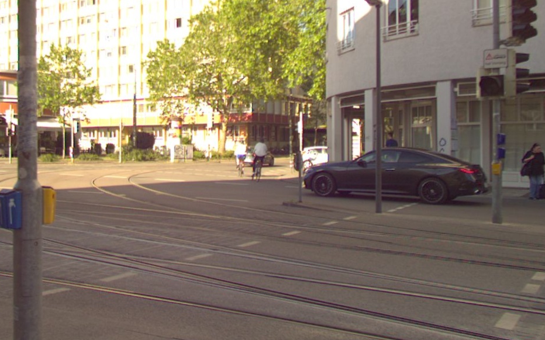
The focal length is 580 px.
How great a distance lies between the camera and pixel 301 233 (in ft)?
36.3

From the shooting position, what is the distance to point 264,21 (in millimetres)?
39700

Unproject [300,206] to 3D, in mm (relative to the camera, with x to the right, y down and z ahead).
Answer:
(704, 973, 16783)

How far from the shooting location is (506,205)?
1765 centimetres

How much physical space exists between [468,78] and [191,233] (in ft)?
36.9

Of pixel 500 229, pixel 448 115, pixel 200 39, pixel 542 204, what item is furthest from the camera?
pixel 200 39

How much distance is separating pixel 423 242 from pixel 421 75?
425 inches

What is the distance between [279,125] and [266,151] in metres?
55.9

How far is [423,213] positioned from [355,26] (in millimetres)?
9425

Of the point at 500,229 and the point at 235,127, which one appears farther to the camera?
the point at 235,127

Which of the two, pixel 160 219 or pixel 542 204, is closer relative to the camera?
pixel 160 219

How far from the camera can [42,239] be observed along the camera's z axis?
34.2 ft

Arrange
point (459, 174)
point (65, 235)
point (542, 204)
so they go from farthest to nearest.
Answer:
point (542, 204) > point (459, 174) > point (65, 235)

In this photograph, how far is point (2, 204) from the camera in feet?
58.2

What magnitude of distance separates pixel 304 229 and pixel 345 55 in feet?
43.0

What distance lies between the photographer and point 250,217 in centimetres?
1388

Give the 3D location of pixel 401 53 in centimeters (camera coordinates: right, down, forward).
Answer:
(419, -382, 2046)

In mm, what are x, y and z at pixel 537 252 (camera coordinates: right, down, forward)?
(3703, 1118, 9325)

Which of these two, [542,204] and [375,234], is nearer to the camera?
[375,234]

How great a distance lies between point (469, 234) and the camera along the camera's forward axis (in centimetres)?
1112

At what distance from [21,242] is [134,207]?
6.40m

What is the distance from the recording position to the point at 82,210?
617 inches

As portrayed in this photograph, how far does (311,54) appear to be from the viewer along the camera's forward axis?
3626cm
